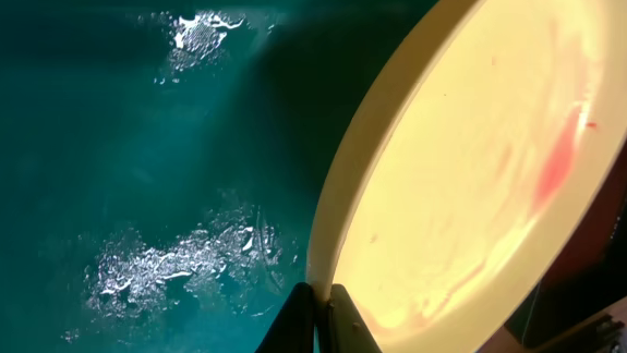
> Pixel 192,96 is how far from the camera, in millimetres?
About 142 mm.
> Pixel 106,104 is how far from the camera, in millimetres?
About 131 mm.
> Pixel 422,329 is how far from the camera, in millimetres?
About 144 mm.
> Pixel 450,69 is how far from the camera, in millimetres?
About 108 mm.
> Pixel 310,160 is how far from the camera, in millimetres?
About 175 mm.
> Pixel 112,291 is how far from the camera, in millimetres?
About 155 mm.
